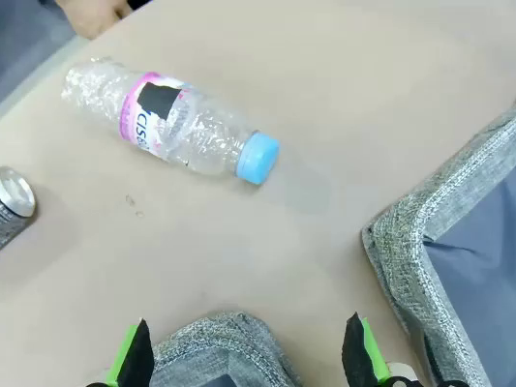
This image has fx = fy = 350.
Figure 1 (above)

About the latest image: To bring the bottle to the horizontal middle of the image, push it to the right.
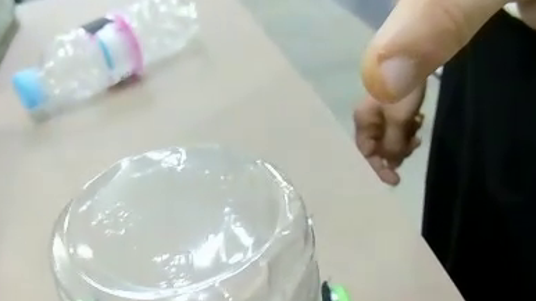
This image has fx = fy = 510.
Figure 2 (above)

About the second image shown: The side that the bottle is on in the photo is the left.
